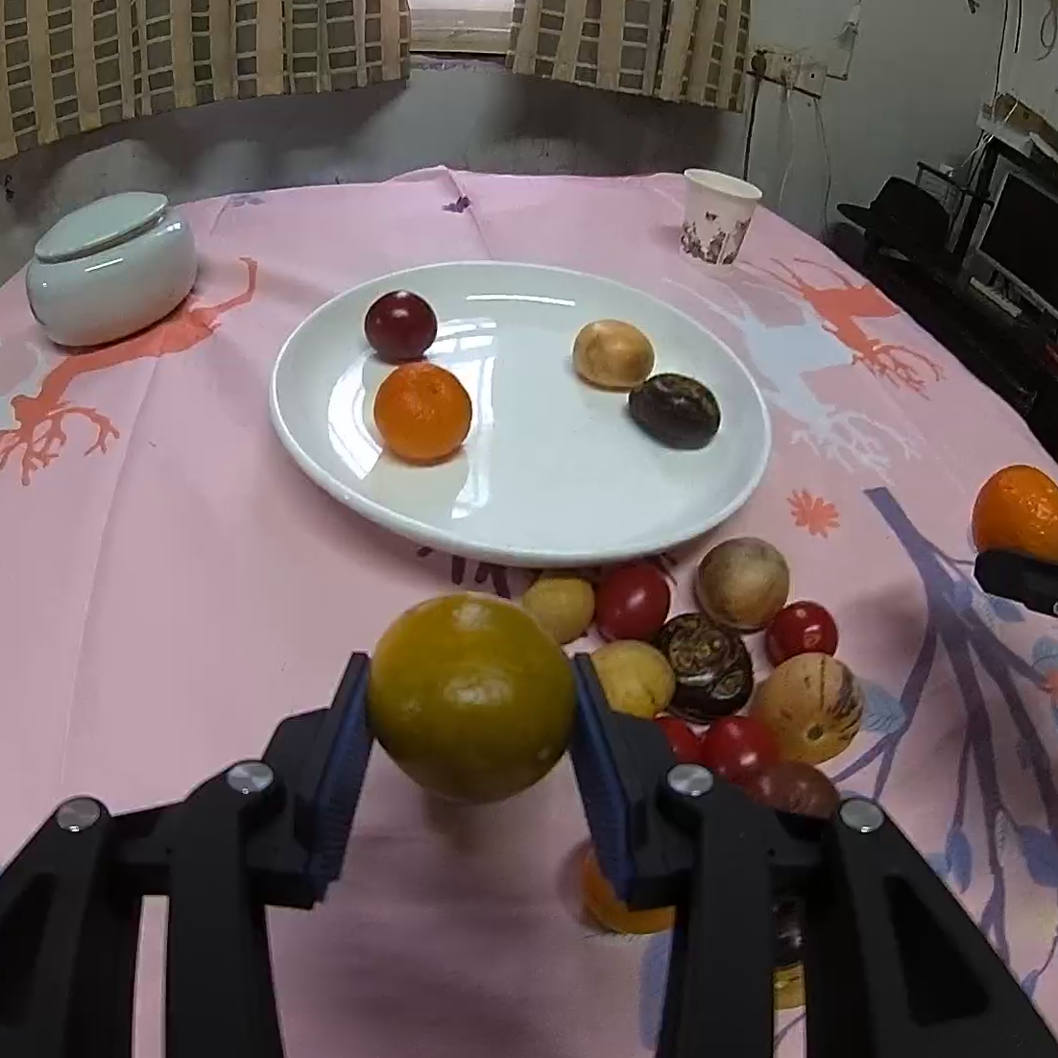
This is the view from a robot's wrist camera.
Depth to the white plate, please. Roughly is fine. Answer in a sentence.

The scene depth at the white plate is 25 cm.

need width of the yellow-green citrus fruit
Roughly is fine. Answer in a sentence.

The yellow-green citrus fruit has a width of 4 cm.

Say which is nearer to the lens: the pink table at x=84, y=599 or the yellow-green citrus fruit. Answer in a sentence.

For the pink table versus the yellow-green citrus fruit, closer to the camera is the yellow-green citrus fruit.

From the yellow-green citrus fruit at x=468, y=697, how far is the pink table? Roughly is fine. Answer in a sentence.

The direct distance between the yellow-green citrus fruit and the pink table works out to 20 cm.

